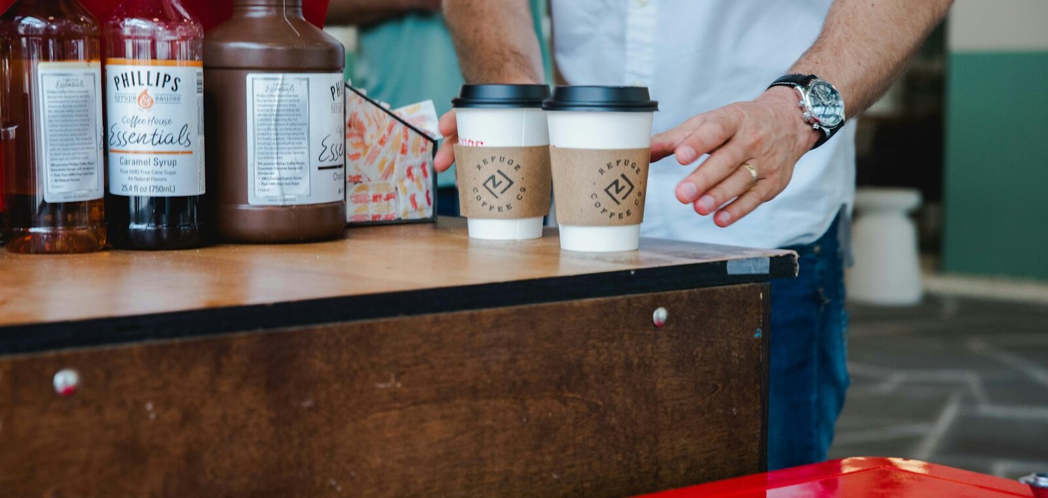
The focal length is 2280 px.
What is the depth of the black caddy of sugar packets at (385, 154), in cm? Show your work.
Edges: (349, 84), (350, 225)
Actual span ≈ 12.4 cm
Span in pixels = sqrt((350 - 349)^2 + (225 - 84)^2) = 141 px
Depth = focal length * actual span / span in pixels = 2280 * 12.4 / 141 = 200.5 cm
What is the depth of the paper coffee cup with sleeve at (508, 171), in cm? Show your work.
Edges: (502, 84), (502, 240)
Actual span ≈ 12.6 cm
Span in pixels = 240 - 84 = 156 px
Depth = focal length * actual span / span in pixels = 2280 * 12.6 / 156 = 184.2 cm
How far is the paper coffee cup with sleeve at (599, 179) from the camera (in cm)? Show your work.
Edges: (599, 85), (599, 252)
Actual span ≈ 12.9 cm
Span in pixels = 252 - 85 = 167 px
Depth = focal length * actual span / span in pixels = 2280 * 12.9 / 167 = 176.1 cm
